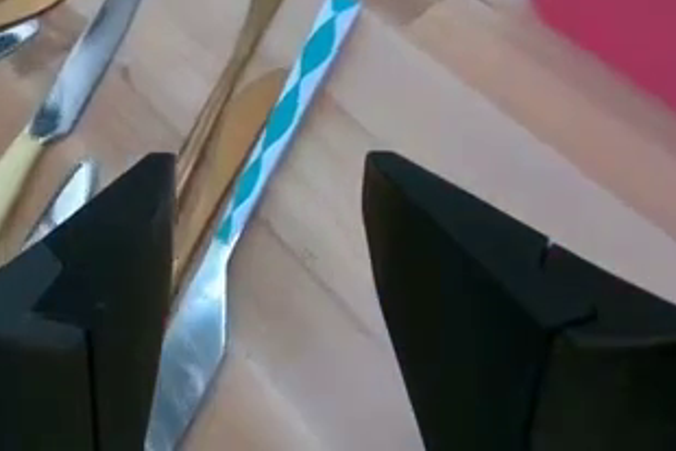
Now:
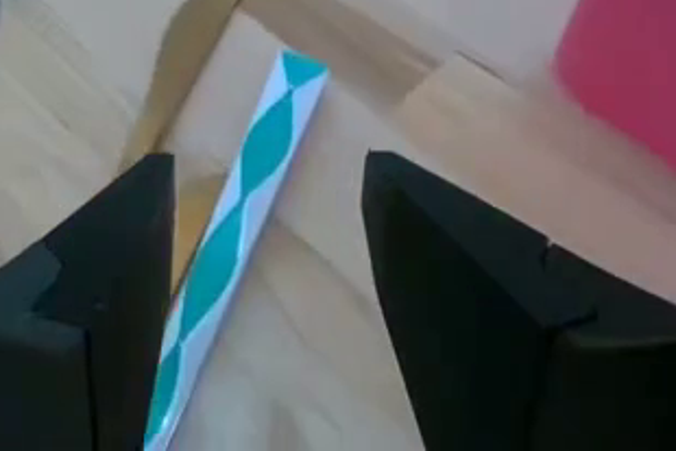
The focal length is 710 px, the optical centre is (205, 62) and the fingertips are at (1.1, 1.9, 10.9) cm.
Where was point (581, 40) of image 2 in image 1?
out of view
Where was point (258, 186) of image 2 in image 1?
[311, 72]
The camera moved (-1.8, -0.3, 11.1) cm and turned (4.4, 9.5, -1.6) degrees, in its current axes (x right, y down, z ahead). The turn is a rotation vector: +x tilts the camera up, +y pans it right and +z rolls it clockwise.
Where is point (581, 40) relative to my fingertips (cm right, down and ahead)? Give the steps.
In image 1: out of view, so can't triangulate
Depth by eye ≈ 19.8 cm
Right of the camera = (x - centre x) × depth / focal length = (581 - 205) × 19.8 / 710 = 10.5 cm
Down from the camera = (y - centre y) × depth / focal length = (40 - 62) × 19.8 / 710 = -0.6 cm
Offset = (right, down, depth) - fingertips = (10.5, -0.6, 19.8) - (1.1, 1.9, 10.9) = (9.4, -2.5, 8.9) cm
Between the fingers? no
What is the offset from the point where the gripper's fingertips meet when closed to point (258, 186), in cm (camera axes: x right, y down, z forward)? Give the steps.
In image 1: (311, 72)
Lens distortion: small
With the camera's turn undone = (311, 72) rotated by (-4.4, -9.5, 1.6) degrees = (192, 128)
Parallax in x = 192 - 258 = -66 px
Pixels from centre = 192 - 205 = -13 px
Depth = (focal length × move right - pixels from centre × move ahead) / parallax = (710 × (-1.8) - (-13) × 11.1) / (-66) = (-1278 - (-144.3)) / (-66) = -1133.7 / (-66) = 17.2 cm
Right of the camera = (x - centre x) × depth / focal length = (258 - 205) × 17.2 / 710 = 1.3 cm
Down from the camera = (y - centre y) × depth / focal length = (186 - 62) × 17.2 / 710 = 3.0 cm
Offset = (right, down, depth) - fingertips = (1.3, 3.0, 17.2) - (1.1, 1.9, 10.9) = (0.2, 1.1, 6.3) cm
Between the fingers? no
